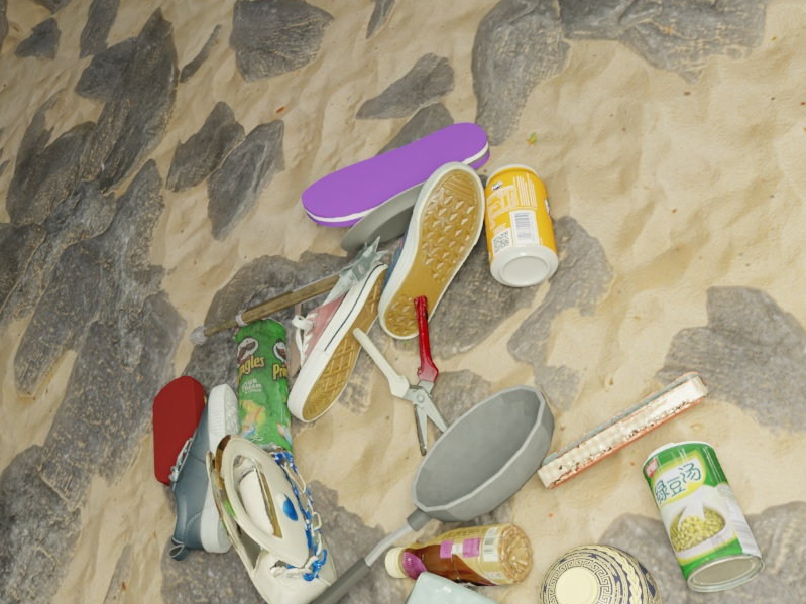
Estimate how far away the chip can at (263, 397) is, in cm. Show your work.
Edges: (270, 319), (278, 460)
Real size parallel to the image plane ≈ 19.2 cm
Size in pixels = √((278 − 270)² + (460 − 319)²) = 141 px
Focal length ≈ 930 px
Distance from the camera = focal length × real size ÷ size in pixels = 930 × 19.2 ÷ 141 = 126.6 cm
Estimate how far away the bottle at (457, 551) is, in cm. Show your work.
Edges: (386, 554), (532, 554)
Real size parallel to the image plane ≈ 15.3 cm
Size in pixels = 532 − 386 = 146 px
Distance from the camera = focal length × real size ÷ size in pixels = 930 × 15.3 ÷ 146 = 97.5 cm
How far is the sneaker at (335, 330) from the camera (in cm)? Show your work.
Edges: (380, 260), (308, 422)
Real size parallel to the image plane ≈ 23.3 cm
Size in pixels = √((380 − 308)² + (422 − 260)²) = 177 px
Distance from the camera = focal length × real size ÷ size in pixels = 930 × 23.3 ÷ 177 = 122.4 cm
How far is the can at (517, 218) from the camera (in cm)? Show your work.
Edges: (511, 164), (527, 286)
Real size parallel to the image plane ≈ 14.9 cm
Size in pixels = √((527 − 511)² + (286 − 164)²) = 123 px
Distance from the camera = focal length × real size ÷ size in pixels = 930 × 14.9 ÷ 123 = 112.7 cm
